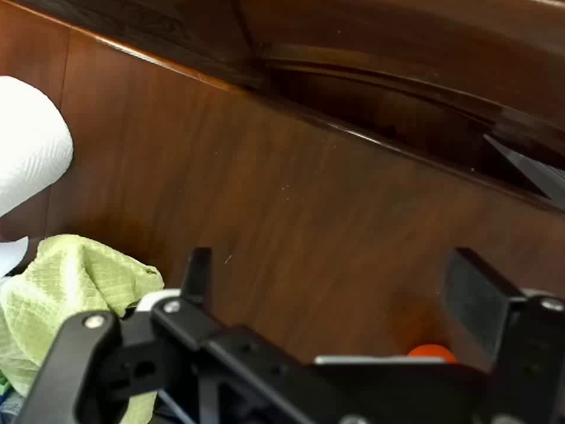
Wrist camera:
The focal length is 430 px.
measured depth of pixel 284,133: 43.8 centimeters.
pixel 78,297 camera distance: 44.9 centimeters.
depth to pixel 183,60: 42.6 centimeters.
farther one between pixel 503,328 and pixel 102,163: Pixel 102,163.
